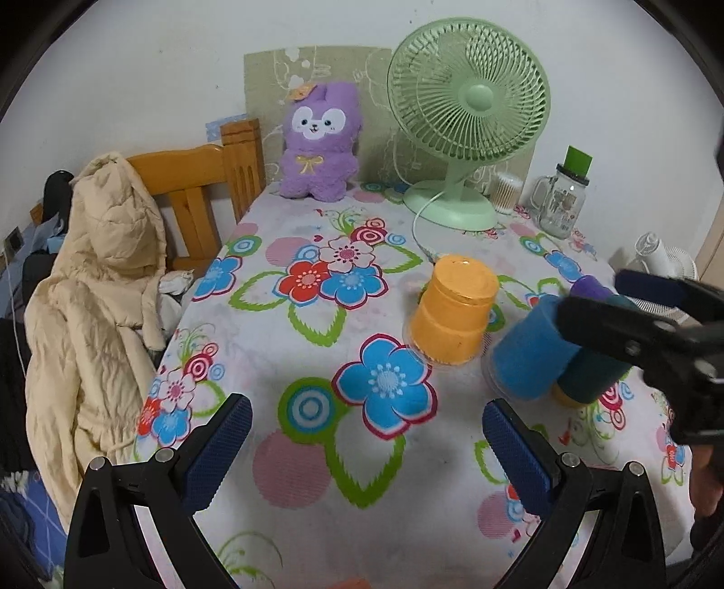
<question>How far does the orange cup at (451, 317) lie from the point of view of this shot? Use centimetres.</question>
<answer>20.4 cm</answer>
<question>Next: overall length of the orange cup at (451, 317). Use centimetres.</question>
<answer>9.1 cm</answer>
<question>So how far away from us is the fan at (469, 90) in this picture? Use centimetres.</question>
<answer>22.6 cm</answer>
